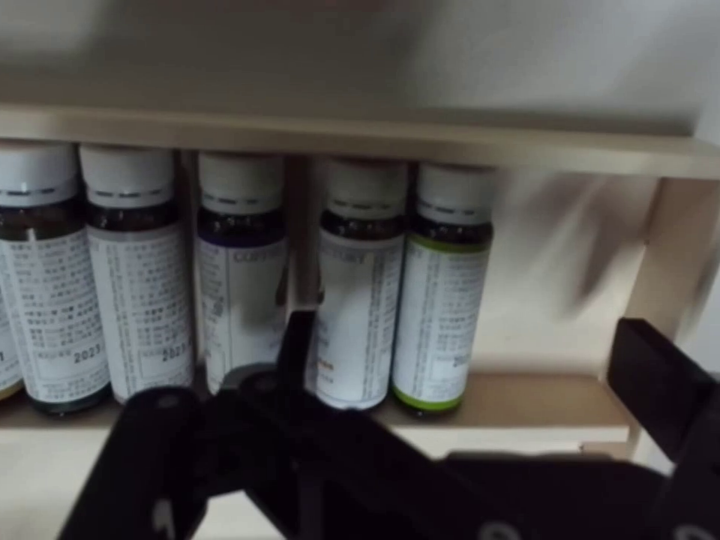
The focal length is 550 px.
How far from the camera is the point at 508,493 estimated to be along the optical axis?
86mm

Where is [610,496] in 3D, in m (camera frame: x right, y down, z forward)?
(0.040, 0.036, 0.087)

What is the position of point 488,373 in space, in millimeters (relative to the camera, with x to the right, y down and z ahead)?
(46, 37, 196)

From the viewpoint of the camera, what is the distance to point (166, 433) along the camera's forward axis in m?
0.098

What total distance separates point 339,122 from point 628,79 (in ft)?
0.274

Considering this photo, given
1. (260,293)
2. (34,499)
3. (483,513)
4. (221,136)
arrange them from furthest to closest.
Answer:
1. (34,499)
2. (260,293)
3. (221,136)
4. (483,513)

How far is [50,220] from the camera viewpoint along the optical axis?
0.458 ft

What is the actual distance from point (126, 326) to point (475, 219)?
0.328 ft

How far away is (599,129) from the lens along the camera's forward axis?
6.34 inches

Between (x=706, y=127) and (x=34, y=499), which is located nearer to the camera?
(x=706, y=127)

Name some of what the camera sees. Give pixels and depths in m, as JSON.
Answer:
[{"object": "green-banded end bottle", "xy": [440, 323], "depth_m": 0.156}, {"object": "tray", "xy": [331, 133], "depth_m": 0.130}]

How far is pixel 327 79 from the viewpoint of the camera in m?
0.148

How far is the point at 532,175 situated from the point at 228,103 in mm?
90

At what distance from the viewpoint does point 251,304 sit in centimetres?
15.2

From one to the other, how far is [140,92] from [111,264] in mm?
46

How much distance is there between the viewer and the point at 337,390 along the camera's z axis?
0.165 meters

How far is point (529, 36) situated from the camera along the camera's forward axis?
0.148 metres

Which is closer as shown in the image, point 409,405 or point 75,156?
point 75,156
